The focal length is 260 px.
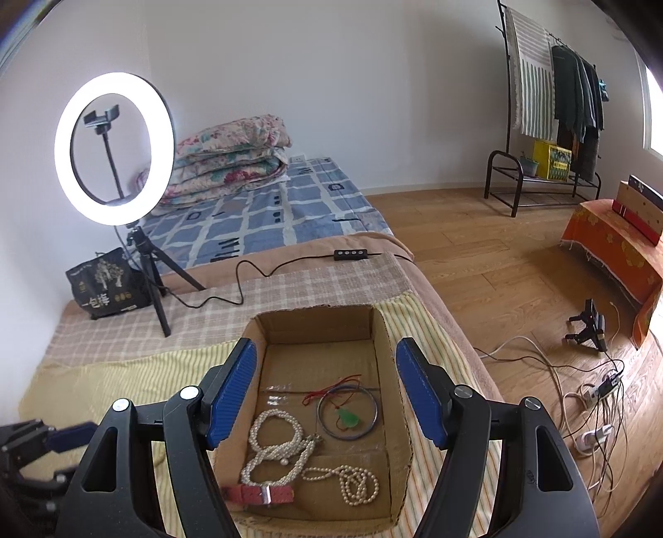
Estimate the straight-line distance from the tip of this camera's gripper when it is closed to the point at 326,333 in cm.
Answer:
21.7

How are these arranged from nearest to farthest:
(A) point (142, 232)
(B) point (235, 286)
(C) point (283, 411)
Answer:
(C) point (283, 411) < (A) point (142, 232) < (B) point (235, 286)

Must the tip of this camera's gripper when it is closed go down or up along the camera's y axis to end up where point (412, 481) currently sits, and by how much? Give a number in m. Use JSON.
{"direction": "down", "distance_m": 0.143}

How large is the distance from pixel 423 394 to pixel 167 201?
124.1 centimetres

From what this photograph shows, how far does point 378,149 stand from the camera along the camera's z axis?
148.5 centimetres

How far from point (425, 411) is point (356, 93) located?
1.641 m

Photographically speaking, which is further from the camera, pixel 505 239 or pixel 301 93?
pixel 301 93

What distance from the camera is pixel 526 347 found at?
607 millimetres

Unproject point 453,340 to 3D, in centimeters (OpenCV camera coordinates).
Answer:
(17.9, 9.2, 32.1)

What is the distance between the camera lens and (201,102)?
1.131 m

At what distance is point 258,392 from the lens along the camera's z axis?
11.60 inches

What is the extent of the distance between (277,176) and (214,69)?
874 mm

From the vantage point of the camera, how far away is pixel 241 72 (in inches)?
42.11

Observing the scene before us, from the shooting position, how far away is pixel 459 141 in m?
1.466

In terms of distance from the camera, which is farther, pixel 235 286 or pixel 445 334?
pixel 235 286

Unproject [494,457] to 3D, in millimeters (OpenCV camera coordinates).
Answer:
(189, 204, 184)

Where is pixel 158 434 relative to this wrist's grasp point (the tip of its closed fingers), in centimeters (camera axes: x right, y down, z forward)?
(-5.6, 1.6, -7.1)

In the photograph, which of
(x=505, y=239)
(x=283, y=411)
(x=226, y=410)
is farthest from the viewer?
(x=505, y=239)

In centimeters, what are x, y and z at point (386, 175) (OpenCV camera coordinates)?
(40.6, -67.6, 159.7)

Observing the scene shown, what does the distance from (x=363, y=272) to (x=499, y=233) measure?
1.122m

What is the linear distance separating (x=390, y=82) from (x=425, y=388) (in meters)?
1.705

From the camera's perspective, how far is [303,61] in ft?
3.557

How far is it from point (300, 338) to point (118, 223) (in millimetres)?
364

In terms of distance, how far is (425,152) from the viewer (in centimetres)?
151.4

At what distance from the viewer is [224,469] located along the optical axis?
0.179 meters

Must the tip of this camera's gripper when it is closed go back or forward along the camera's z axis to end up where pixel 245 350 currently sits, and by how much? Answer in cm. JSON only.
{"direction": "back", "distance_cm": 2.5}
